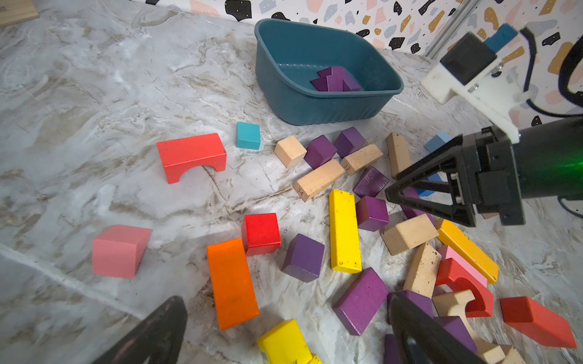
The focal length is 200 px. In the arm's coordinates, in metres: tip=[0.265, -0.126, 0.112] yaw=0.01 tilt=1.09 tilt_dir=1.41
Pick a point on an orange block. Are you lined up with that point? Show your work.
Orange block: pixel (235, 302)
Spot straight below the gripper: (259, 314)
Gap right in the picture ≈ -0.019 m
Gap up in the picture ≈ 0.007 m
Picture right, in the arm's axes = (cos(yaw), sin(yaw)) = (cos(0.01), sin(0.01)) = (1.000, 0.010)
Picture up, in the arm's axes = (-sin(yaw), cos(yaw)) = (-0.010, 1.000)
Move = gap right * picture right + gap up * picture up = -0.019 * (1.000, 0.010) + 0.007 * (-0.010, 1.000) = (-0.019, 0.007) m
Target = tip + move = (0.265, -0.126) + (-0.019, 0.007) = (0.246, -0.119) m
Distance to move = sqrt((-0.019)^2 + 0.007^2) = 0.02025 m
Lined up (within 0.02 m)? 0.02025 >= 0.02, so no
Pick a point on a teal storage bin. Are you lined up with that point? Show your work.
Teal storage bin: pixel (298, 48)
Spot straight below the gripper: (259, 314)
Gap right in the picture ≈ 0.037 m
Gap up in the picture ≈ 0.382 m
Picture right, in the arm's axes = (cos(yaw), sin(yaw)) = (cos(0.01), sin(0.01)) = (1.000, 0.010)
Picture up, in the arm's axes = (-sin(yaw), cos(yaw)) = (-0.010, 1.000)
Move = gap right * picture right + gap up * picture up = 0.037 * (1.000, 0.010) + 0.382 * (-0.010, 1.000) = (0.033, 0.382) m
Target = tip + move = (0.265, -0.126) + (0.033, 0.382) = (0.298, 0.256) m
Distance to move = sqrt(0.033^2 + 0.382^2) = 0.383 m
Lined up (within 0.02 m)? 0.383 >= 0.02, so no
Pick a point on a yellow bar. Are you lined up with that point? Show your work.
Yellow bar: pixel (345, 244)
Spot straight below the gripper: (259, 314)
Gap right in the picture ≈ 0.089 m
Gap up in the picture ≈ 0.062 m
Picture right, in the arm's axes = (cos(yaw), sin(yaw)) = (cos(0.01), sin(0.01)) = (1.000, 0.010)
Picture up, in the arm's axes = (-sin(yaw), cos(yaw)) = (-0.010, 1.000)
Move = gap right * picture right + gap up * picture up = 0.089 * (1.000, 0.010) + 0.062 * (-0.010, 1.000) = (0.088, 0.063) m
Target = tip + move = (0.265, -0.126) + (0.088, 0.063) = (0.353, -0.063) m
Distance to move = sqrt(0.088^2 + 0.063^2) = 0.108 m
Lined up (within 0.02 m)? 0.108 >= 0.02, so no
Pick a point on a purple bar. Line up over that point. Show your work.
Purple bar: pixel (357, 307)
Spot straight below the gripper: (259, 314)
Gap right in the picture ≈ 0.094 m
Gap up in the picture ≈ 0.008 m
Picture right, in the arm's axes = (cos(yaw), sin(yaw)) = (cos(0.01), sin(0.01)) = (1.000, 0.010)
Picture up, in the arm's axes = (-sin(yaw), cos(yaw)) = (-0.010, 1.000)
Move = gap right * picture right + gap up * picture up = 0.094 * (1.000, 0.010) + 0.008 * (-0.010, 1.000) = (0.094, 0.009) m
Target = tip + move = (0.265, -0.126) + (0.094, 0.009) = (0.359, -0.117) m
Distance to move = sqrt(0.094^2 + 0.009^2) = 0.094 m
Already lined up (within 0.02 m)? 0.094 >= 0.02, so no
